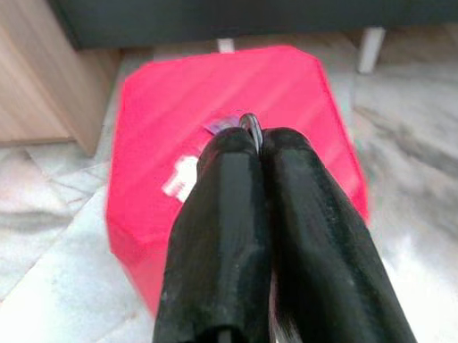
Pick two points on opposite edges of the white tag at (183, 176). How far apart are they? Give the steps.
Real size ≈ 4.8 cm
Edges: (172, 196), (195, 156)
Apparent size = √((195 − 172)² + (196 − 156)²) = 46 px
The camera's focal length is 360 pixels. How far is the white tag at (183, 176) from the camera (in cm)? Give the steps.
Distance from the camera = focal length × real size ÷ apparent size = 360 × 4.8 ÷ 46 = 37.6 cm
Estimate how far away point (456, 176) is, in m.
0.842
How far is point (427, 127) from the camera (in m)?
0.929
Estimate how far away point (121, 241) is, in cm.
33.9
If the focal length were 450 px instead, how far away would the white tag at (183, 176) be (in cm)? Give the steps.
Distance from the camera = focal length × real size ÷ apparent size = 450 × 4.8 ÷ 46 = 47.0 cm
